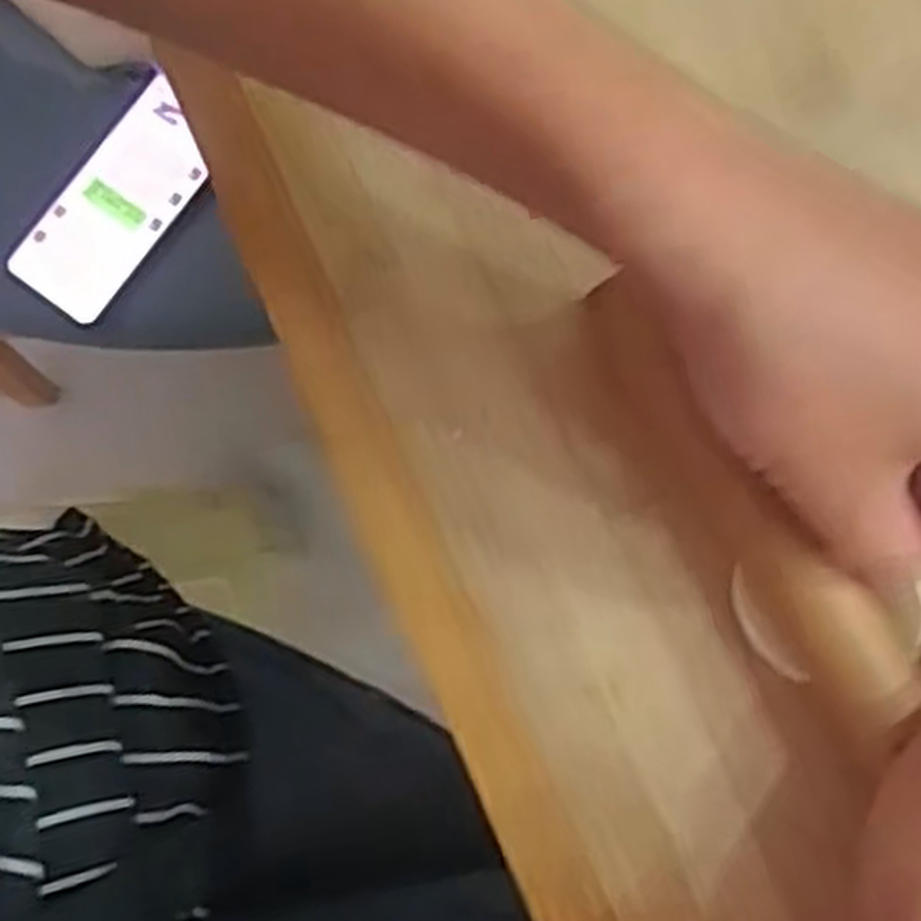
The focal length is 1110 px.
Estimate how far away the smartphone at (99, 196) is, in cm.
66.2
